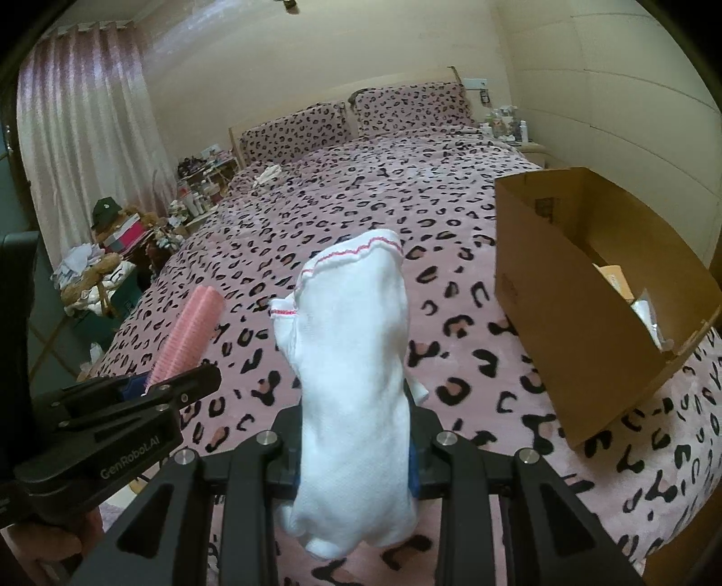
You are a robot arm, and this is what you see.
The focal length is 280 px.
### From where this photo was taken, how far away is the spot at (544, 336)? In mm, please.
222 millimeters.

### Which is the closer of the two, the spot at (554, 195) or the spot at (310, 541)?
The spot at (310, 541).

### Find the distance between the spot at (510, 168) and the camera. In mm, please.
661 millimeters.

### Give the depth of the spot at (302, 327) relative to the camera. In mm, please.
100 millimeters.

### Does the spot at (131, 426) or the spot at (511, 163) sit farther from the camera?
The spot at (511, 163).

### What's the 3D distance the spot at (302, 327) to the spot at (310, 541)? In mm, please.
79 millimeters.

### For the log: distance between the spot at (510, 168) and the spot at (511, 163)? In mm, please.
74 millimeters.

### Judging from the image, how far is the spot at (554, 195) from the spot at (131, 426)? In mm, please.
393 millimeters.

